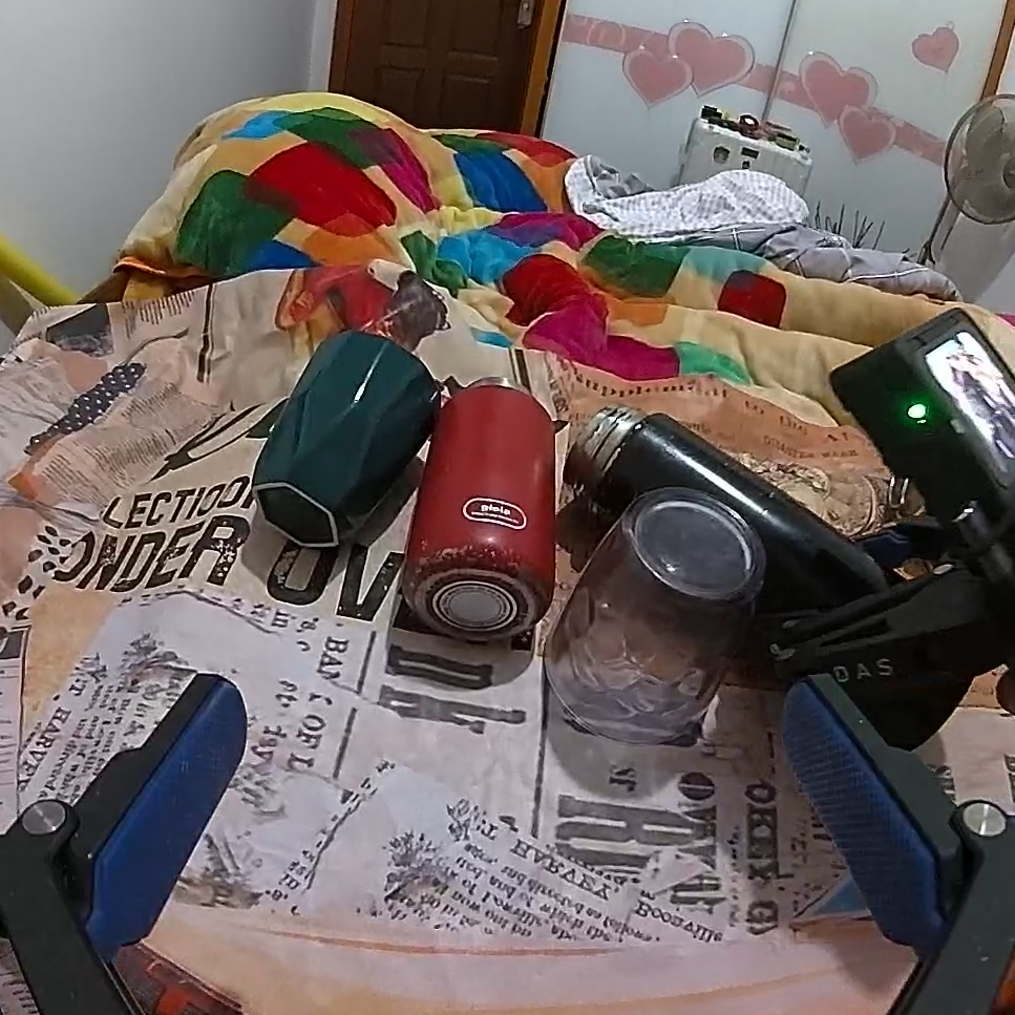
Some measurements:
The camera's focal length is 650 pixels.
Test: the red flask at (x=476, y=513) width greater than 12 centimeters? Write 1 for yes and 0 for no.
0

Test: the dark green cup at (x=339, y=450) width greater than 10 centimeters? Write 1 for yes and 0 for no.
0

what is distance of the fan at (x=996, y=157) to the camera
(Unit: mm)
1211

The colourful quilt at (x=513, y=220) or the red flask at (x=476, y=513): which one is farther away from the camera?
colourful quilt

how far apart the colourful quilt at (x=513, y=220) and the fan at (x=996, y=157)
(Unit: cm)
149

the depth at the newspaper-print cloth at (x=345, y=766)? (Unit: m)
0.22

